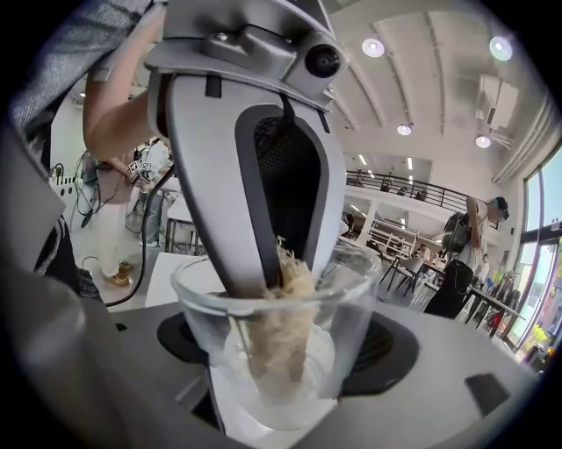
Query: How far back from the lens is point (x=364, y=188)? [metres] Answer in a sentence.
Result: Relative to the camera, point (x=364, y=188) sits at a depth of 5.334 m.
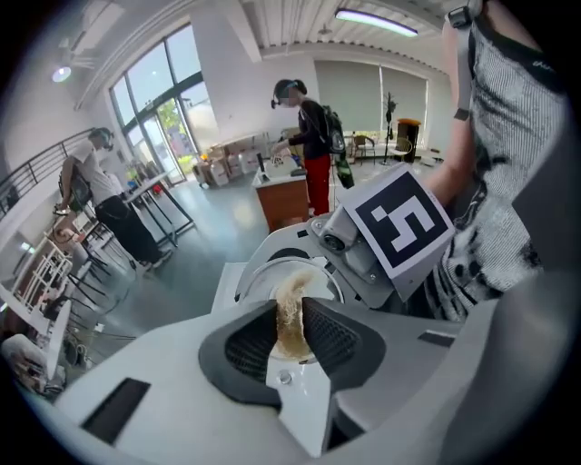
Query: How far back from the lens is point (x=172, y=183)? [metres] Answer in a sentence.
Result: Relative to the camera, point (x=172, y=183) sits at a depth of 3.710 m.
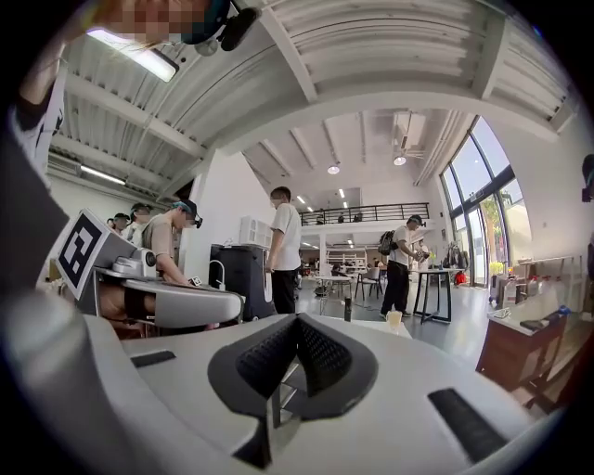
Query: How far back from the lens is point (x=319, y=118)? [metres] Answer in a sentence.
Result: Relative to the camera, point (x=319, y=118) sits at a depth of 1.235 m.
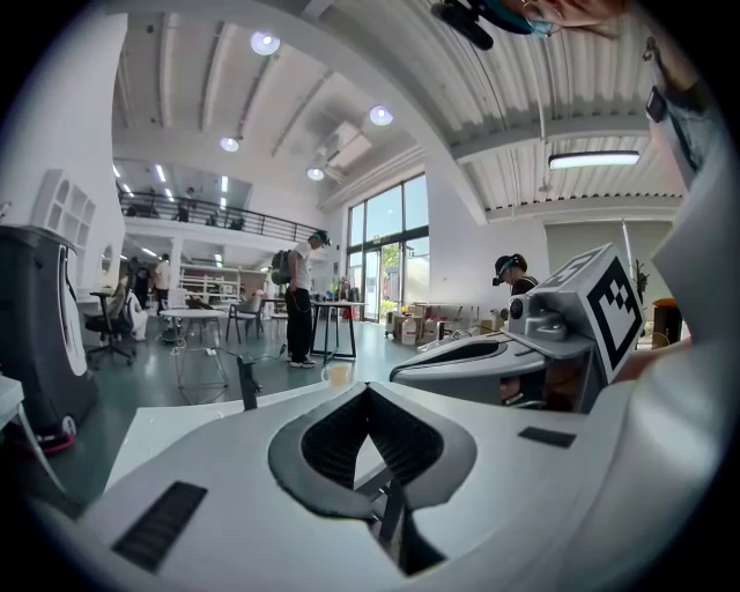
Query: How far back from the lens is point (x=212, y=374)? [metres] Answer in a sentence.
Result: Relative to the camera, point (x=212, y=374) sits at a depth of 1.327 m.
